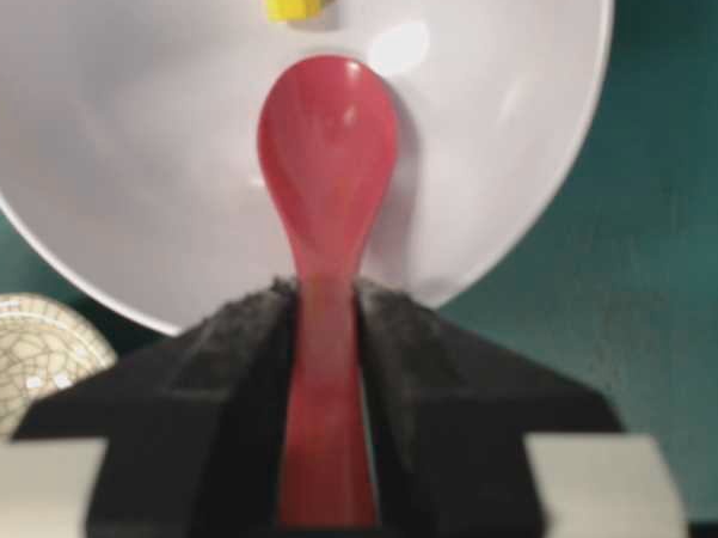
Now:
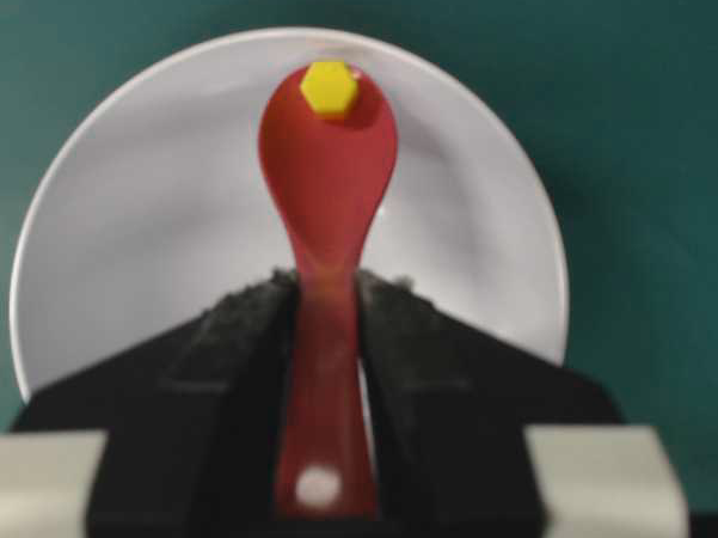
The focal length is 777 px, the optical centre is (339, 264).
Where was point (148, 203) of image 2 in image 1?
out of view
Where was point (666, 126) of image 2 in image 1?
out of view
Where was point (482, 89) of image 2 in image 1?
out of view
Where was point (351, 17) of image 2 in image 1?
out of view
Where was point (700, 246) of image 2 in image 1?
out of view
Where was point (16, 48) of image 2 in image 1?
out of view
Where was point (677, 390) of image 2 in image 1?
[716, 110]
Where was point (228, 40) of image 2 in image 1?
out of view
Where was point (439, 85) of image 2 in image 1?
out of view
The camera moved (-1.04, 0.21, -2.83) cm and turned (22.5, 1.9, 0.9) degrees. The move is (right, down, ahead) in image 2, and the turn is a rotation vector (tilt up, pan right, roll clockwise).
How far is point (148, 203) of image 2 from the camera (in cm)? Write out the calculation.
Match in image 1: out of view, so can't triangulate
Depth by eye ≈ 25.5 cm
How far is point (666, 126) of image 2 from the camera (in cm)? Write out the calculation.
Match in image 1: out of view, so can't triangulate
Depth by eye ≈ 27.8 cm
